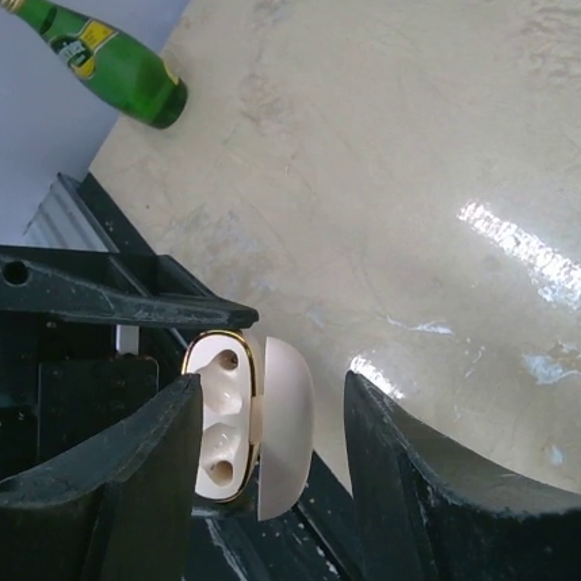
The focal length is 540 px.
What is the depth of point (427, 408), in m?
0.333
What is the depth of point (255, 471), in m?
0.161
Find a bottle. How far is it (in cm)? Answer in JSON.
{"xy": [110, 61], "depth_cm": 48.7}
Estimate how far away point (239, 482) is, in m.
0.158
